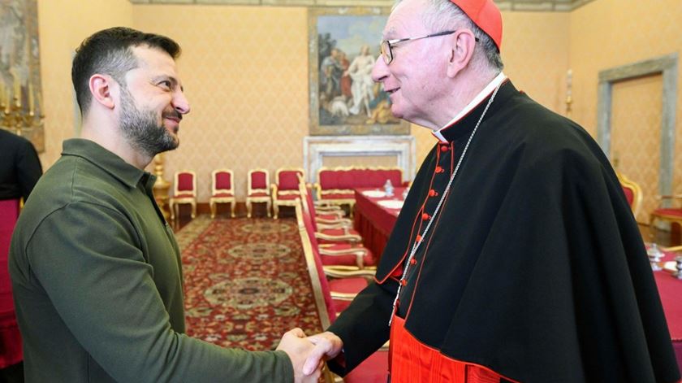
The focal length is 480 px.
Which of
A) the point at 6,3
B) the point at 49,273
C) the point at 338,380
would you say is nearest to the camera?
the point at 49,273

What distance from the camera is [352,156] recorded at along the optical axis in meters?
10.9

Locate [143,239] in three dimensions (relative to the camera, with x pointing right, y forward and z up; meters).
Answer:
(-0.47, 1.12, -0.11)

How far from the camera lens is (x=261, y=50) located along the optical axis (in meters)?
10.6

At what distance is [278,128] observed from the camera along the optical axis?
426 inches

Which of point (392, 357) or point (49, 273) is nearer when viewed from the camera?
point (49, 273)

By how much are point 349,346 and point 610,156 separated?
10.00 metres

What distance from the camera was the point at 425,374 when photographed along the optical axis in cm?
115

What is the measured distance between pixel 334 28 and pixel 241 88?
247 centimetres

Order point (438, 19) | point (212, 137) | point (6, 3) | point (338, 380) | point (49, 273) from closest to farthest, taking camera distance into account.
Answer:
point (49, 273) → point (438, 19) → point (338, 380) → point (6, 3) → point (212, 137)

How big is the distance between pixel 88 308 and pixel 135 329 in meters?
0.10

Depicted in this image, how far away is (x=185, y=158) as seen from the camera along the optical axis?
10656 mm

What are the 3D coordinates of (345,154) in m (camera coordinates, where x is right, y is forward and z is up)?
(0.10, 10.90, 0.84)

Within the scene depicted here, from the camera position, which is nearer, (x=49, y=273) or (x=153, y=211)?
(x=49, y=273)

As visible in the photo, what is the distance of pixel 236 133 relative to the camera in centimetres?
1076

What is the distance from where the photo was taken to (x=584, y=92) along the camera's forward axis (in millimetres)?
10555

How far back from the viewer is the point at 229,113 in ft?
35.0

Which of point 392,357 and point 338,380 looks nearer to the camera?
point 392,357

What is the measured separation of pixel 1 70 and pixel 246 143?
5.43m

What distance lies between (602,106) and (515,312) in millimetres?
10363

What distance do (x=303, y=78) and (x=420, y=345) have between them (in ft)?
33.2

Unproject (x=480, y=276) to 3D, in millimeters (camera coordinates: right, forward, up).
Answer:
(289, 989, -177)

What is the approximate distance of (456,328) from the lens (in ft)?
3.32
